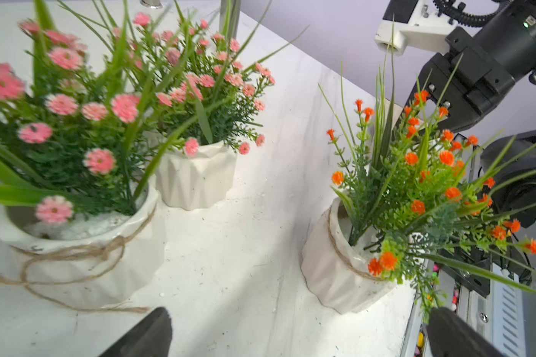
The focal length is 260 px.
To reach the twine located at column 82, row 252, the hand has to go left.
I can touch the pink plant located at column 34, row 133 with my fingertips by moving 12 cm to the left, 5 cm up and 4 cm forward.
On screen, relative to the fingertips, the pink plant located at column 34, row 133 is higher.
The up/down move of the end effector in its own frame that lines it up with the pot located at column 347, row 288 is 10 cm down.
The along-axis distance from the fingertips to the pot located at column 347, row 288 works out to 10 cm.
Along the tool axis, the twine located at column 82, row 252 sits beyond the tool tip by 5 cm.
